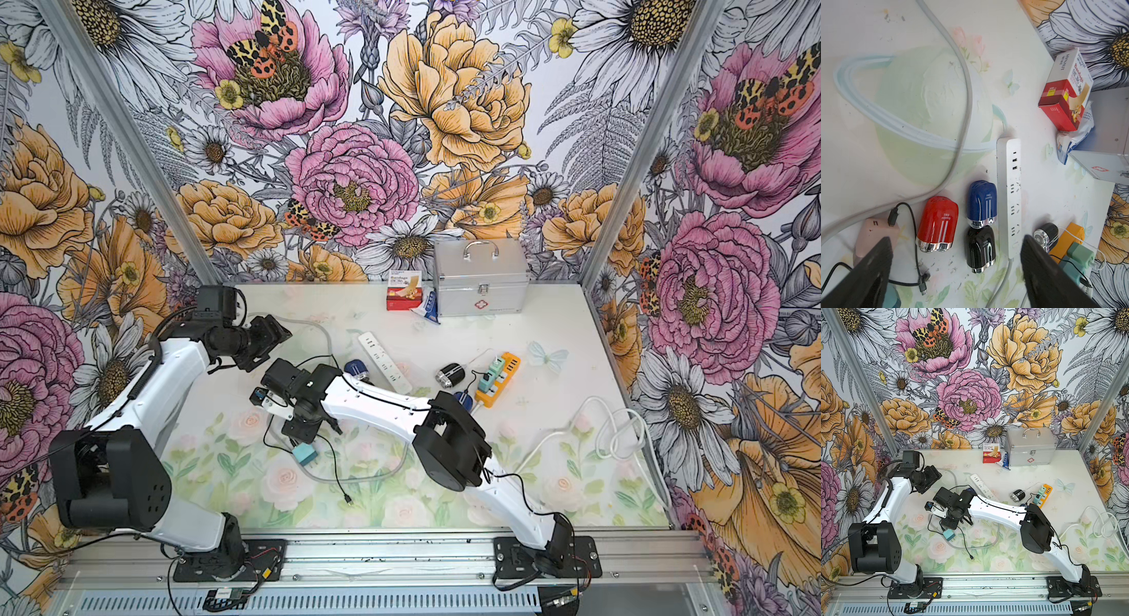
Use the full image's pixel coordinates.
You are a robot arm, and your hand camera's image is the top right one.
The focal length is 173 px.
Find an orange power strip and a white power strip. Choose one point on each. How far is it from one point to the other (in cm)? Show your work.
Orange power strip: pixel (1069, 237), depth ≈ 48.4 cm
White power strip: pixel (1010, 192), depth ≈ 32.1 cm
Gap across the image ≈ 26.7 cm
Depth gap = 48.4 - 32.1 = 16.3 cm
Distance = sqrt(gap across the image^2 + depth gap^2) = sqrt(26.7^2 + 16.3^2) = 31.3 cm
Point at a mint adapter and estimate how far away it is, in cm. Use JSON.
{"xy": [1081, 255], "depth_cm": 43.9}
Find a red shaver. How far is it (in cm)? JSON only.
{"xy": [937, 223], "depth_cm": 23.7}
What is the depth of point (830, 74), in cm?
18.5
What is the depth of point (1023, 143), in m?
0.367
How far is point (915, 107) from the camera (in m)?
0.237
